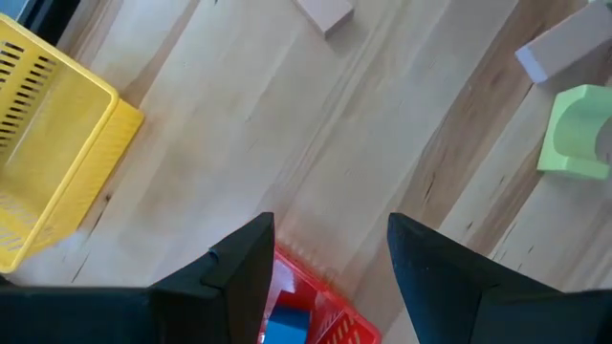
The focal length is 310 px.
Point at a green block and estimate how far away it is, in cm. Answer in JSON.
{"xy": [580, 114], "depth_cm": 22.1}
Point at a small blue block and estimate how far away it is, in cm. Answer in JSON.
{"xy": [290, 320], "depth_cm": 23.4}
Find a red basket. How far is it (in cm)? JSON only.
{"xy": [300, 291], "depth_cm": 25.6}
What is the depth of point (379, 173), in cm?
25.4
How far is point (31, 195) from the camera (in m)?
0.277
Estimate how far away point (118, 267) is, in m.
0.275
